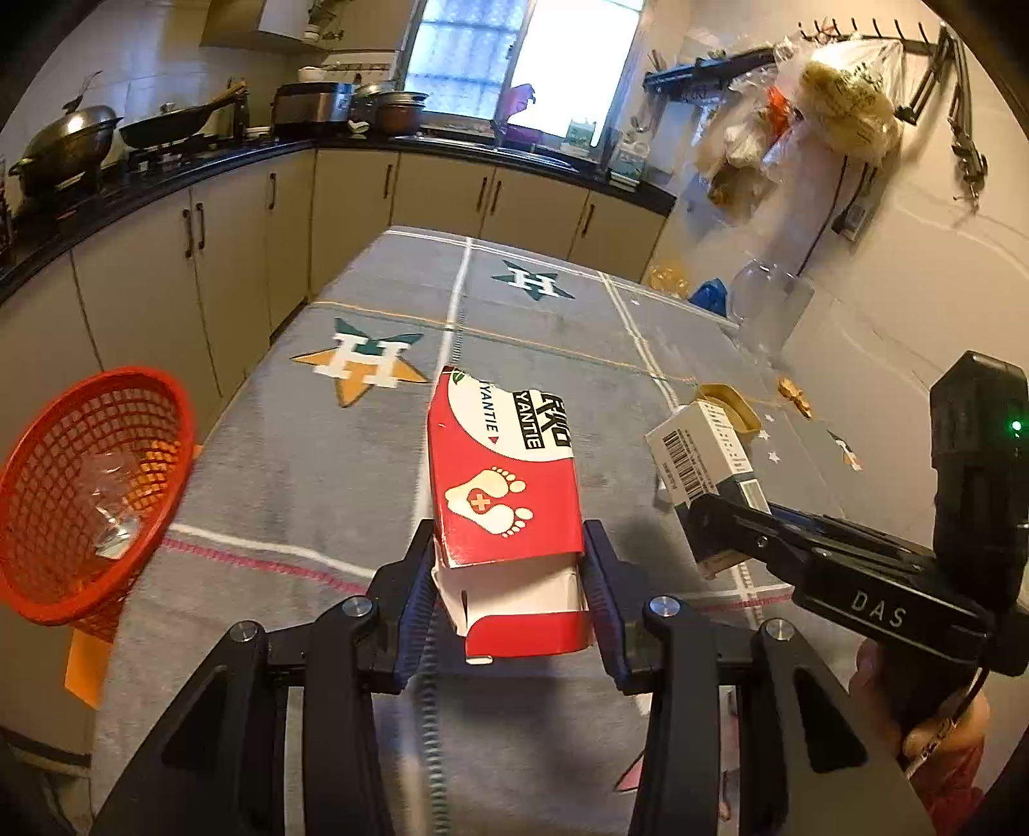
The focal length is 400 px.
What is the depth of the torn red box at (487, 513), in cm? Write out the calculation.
Real span ~ 4.1 cm
Endpoints: (435, 518), (578, 505)
Apparent span = sqrt((578 - 435)**2 + (518 - 505)**2) = 144 px
Distance from the camera = focal length * real span / apparent span = 400 * 4.1 / 144 = 11.4 cm
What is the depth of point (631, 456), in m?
0.278
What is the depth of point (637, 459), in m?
0.279
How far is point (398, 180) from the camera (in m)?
1.246
